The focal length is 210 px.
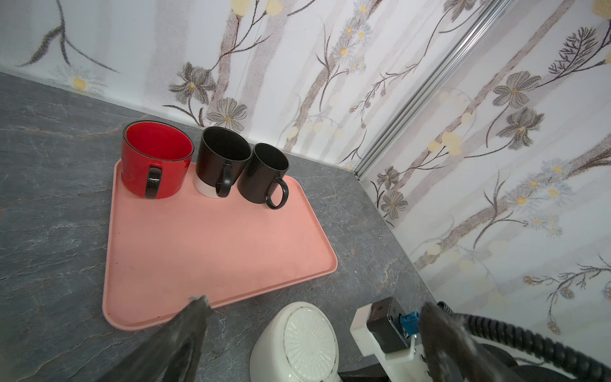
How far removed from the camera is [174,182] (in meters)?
0.338

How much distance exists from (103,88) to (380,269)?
0.748 meters

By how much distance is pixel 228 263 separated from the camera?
345mm

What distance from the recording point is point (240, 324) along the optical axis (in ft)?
0.984

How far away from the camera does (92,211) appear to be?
290mm

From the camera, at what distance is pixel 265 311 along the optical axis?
331 mm

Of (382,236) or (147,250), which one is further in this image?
(382,236)

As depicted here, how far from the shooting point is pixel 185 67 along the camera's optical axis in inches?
19.05

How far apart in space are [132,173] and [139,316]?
181 millimetres

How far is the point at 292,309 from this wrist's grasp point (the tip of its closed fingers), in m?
0.190

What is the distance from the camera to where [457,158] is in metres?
0.700

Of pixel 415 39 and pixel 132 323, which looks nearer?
pixel 132 323

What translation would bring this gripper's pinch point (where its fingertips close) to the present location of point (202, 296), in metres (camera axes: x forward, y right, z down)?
(0.192, -0.148, 0.085)

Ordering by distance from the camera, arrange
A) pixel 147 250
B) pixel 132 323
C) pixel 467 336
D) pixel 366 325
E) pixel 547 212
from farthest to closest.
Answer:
pixel 547 212 → pixel 147 250 → pixel 132 323 → pixel 366 325 → pixel 467 336

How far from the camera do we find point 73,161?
319 millimetres

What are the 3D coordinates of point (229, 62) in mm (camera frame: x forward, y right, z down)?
(511, -201, -284)

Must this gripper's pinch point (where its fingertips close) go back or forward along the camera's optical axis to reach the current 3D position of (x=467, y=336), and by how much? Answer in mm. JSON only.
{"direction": "back", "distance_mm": 22}

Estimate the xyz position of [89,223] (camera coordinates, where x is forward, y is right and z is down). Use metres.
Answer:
(0.279, -0.293, 0.043)

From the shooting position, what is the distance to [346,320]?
40.2cm

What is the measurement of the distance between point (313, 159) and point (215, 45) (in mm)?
462

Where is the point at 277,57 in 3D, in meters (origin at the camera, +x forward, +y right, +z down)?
(0.548, -0.090, -0.315)

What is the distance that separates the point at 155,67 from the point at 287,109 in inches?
12.87

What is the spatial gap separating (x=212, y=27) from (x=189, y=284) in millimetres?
477

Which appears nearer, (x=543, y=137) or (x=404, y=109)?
(x=543, y=137)

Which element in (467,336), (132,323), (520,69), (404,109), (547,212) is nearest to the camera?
(467,336)

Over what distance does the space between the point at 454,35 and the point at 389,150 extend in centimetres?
40.0

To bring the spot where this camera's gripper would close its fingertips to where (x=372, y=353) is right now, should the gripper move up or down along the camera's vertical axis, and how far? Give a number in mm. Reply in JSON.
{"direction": "down", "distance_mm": 88}
